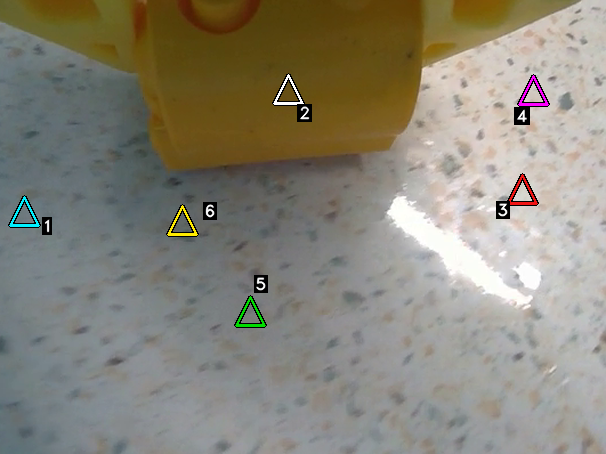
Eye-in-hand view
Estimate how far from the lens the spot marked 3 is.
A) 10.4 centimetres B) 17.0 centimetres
A)
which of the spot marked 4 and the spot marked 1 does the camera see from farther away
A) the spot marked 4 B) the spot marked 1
A)
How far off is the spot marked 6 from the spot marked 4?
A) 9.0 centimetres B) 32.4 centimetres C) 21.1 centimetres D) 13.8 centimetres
A)
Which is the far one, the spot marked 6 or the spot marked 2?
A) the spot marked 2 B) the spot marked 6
B)
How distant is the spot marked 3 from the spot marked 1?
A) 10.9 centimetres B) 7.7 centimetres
A)
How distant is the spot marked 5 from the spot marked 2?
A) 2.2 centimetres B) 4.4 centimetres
B)
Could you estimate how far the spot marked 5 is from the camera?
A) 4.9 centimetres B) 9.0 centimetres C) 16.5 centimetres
B)
